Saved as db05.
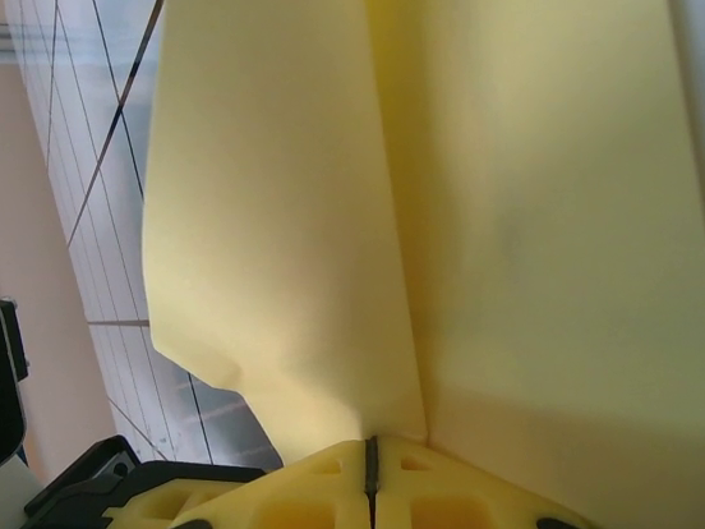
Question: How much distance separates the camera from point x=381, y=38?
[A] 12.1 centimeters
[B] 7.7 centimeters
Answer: [B] 7.7 centimeters

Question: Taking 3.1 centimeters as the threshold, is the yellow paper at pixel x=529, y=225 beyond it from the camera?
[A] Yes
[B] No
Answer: [A] Yes

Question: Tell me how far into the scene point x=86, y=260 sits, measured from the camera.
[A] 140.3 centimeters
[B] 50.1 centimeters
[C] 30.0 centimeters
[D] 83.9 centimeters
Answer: [B] 50.1 centimeters

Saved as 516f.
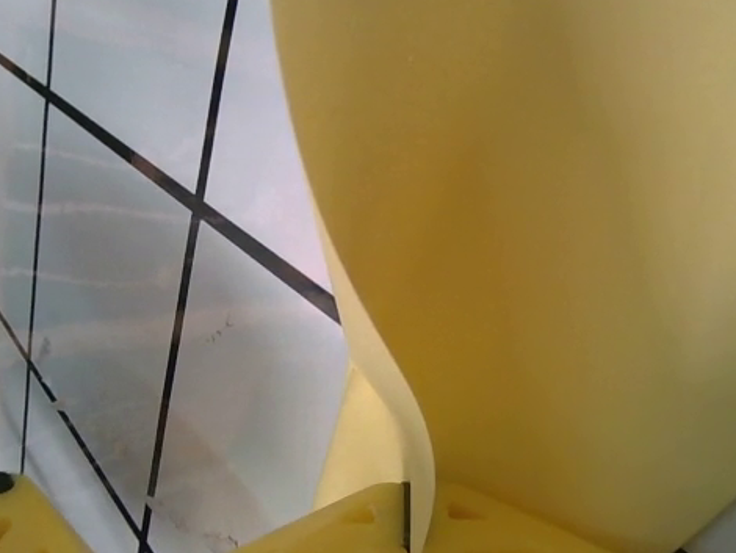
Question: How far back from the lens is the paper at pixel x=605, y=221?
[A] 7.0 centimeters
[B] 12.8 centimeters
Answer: [A] 7.0 centimeters

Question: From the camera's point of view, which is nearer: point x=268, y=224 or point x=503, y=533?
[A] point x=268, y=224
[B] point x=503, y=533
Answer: [B] point x=503, y=533

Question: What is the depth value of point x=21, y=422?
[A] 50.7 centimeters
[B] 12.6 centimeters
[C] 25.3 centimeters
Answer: [C] 25.3 centimeters

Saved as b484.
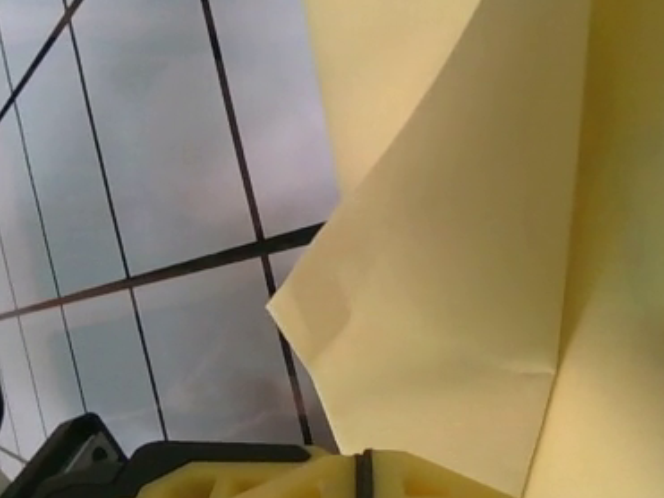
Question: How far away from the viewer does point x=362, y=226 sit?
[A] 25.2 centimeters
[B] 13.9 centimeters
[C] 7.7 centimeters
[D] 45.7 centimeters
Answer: [B] 13.9 centimeters

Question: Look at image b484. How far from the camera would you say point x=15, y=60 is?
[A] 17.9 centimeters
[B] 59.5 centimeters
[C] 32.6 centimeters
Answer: [C] 32.6 centimeters

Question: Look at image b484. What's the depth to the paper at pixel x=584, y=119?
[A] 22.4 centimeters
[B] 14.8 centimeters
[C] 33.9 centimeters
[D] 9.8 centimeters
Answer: [D] 9.8 centimeters

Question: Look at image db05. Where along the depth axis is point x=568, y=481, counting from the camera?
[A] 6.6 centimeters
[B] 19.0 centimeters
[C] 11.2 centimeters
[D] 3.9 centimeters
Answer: [A] 6.6 centimeters

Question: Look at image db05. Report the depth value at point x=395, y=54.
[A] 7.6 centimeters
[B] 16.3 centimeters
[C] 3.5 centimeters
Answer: [A] 7.6 centimeters

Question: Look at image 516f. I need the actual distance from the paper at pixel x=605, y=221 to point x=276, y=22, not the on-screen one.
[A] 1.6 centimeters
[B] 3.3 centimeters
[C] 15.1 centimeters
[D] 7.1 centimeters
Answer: [D] 7.1 centimeters

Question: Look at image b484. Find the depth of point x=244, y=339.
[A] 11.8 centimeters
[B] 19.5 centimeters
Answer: [B] 19.5 centimeters

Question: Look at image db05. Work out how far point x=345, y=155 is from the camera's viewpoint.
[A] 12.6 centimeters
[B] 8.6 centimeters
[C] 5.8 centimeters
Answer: [B] 8.6 centimeters

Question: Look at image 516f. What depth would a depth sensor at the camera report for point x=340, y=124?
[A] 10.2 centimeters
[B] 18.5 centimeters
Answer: [A] 10.2 centimeters

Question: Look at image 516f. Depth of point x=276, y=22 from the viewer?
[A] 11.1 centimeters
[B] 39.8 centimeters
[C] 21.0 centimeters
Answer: [A] 11.1 centimeters

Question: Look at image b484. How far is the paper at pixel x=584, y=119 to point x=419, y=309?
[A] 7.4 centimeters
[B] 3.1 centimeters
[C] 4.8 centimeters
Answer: [C] 4.8 centimeters

